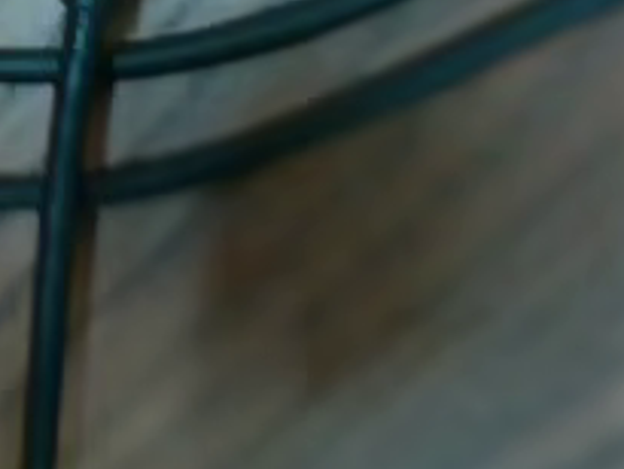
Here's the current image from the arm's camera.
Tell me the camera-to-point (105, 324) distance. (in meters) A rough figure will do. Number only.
0.13
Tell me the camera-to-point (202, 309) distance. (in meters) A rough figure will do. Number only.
0.13
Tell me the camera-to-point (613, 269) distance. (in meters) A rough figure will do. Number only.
0.13
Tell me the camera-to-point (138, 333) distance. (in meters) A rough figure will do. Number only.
0.13
